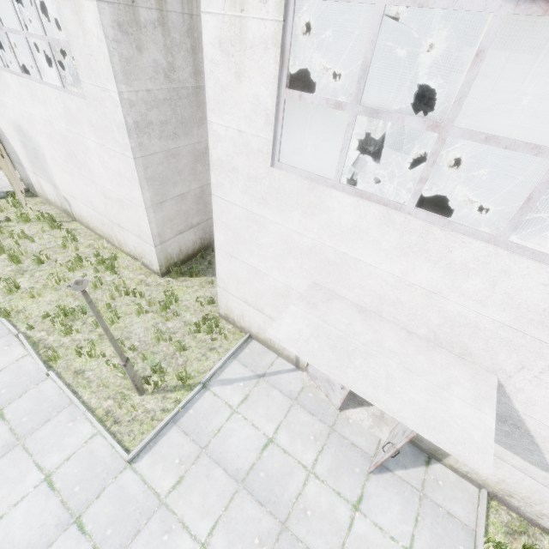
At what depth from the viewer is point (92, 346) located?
23.0 ft

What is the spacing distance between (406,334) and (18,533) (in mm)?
7219

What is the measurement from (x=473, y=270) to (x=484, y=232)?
20.4 inches

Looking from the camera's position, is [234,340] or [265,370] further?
[234,340]

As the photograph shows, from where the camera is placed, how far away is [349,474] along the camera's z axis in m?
5.60

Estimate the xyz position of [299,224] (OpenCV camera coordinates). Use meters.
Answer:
(0.44, -0.88, 4.81)

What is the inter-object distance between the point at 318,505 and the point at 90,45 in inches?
396

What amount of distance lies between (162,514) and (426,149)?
66.4ft

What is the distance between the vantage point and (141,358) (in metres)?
6.98

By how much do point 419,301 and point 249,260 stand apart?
11.3 feet

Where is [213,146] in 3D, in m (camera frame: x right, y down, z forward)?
(-1.12, -2.35, 5.03)

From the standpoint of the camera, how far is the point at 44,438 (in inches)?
219

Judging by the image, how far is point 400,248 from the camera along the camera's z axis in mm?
3990

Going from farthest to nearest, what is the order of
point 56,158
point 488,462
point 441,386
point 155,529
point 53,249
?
1. point 53,249
2. point 56,158
3. point 155,529
4. point 441,386
5. point 488,462

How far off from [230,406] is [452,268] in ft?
17.6

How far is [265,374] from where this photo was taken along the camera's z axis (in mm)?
7055

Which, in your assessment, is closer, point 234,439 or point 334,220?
point 334,220

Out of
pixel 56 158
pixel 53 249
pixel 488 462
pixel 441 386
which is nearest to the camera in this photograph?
pixel 488 462

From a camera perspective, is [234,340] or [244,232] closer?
[244,232]

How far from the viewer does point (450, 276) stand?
3783 mm

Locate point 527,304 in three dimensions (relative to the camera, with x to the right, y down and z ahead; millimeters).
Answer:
(3147, 369, 3420)

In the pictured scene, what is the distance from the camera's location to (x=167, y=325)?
7883 millimetres

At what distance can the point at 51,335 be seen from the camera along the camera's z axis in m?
7.29
